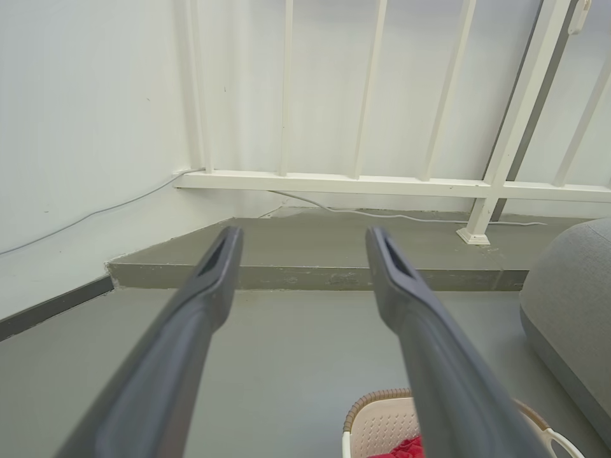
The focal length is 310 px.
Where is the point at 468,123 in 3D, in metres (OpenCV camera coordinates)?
(0.456, -0.299, 0.879)

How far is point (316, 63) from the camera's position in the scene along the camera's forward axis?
2.593 feet

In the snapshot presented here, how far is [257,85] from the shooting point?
0.825 meters

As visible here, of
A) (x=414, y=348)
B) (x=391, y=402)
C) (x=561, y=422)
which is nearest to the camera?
(x=414, y=348)

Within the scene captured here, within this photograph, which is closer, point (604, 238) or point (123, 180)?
point (604, 238)

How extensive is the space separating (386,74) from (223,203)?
570 millimetres

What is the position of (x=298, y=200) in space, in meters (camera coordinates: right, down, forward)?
(-0.023, -0.095, 1.030)

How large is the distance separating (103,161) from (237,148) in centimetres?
34.7

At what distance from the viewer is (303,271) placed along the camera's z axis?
30.60 inches

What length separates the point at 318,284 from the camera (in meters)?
0.800

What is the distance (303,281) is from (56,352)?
0.542m

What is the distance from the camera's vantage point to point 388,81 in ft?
2.650

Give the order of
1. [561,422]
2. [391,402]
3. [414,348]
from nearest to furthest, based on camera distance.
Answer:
[414,348] < [391,402] < [561,422]

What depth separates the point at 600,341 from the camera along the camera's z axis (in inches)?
19.03

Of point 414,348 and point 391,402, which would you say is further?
point 391,402

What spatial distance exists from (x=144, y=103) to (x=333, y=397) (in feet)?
2.287

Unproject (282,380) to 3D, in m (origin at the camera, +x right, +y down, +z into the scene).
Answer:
(-0.045, 0.286, 0.596)

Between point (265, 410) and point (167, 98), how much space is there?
660 millimetres

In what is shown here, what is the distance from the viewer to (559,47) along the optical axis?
2.737 ft

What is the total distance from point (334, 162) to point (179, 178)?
16.99 inches

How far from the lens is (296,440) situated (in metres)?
0.507

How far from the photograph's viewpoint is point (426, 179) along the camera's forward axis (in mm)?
830
